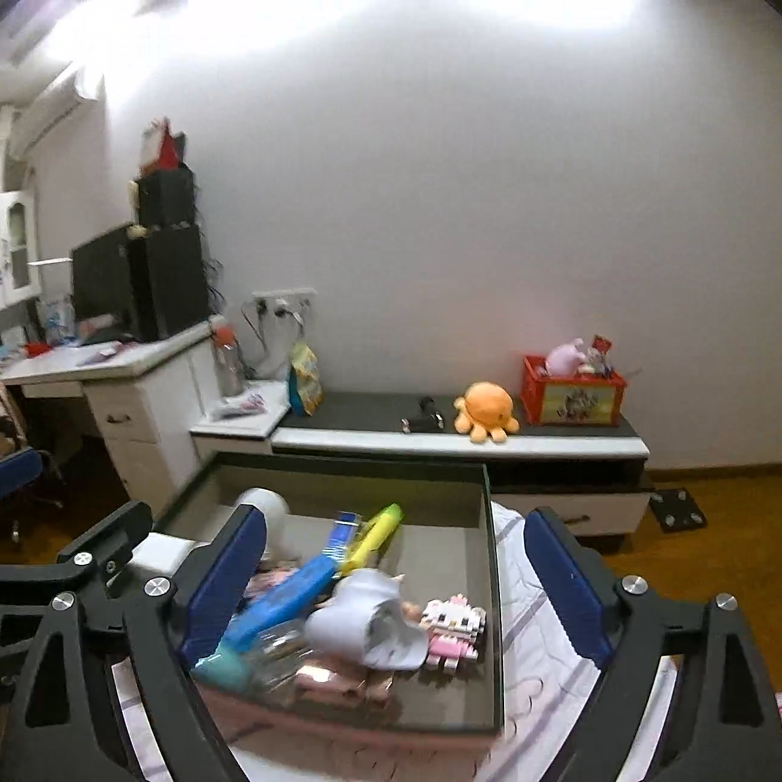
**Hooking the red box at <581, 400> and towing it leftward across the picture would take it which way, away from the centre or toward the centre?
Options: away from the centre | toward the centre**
toward the centre

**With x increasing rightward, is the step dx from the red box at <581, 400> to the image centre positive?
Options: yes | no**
no

